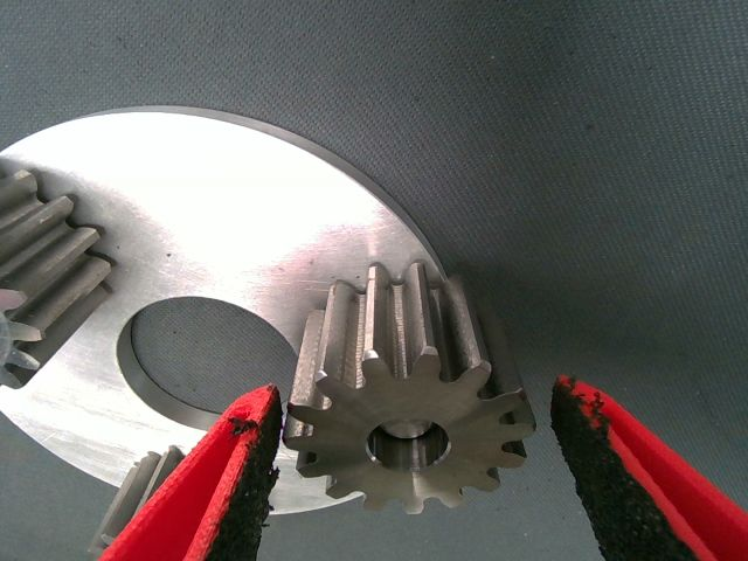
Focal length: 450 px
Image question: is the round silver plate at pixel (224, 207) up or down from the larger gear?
up
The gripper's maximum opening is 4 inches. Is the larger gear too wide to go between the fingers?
no
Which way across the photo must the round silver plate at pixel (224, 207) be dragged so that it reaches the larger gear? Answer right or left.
right
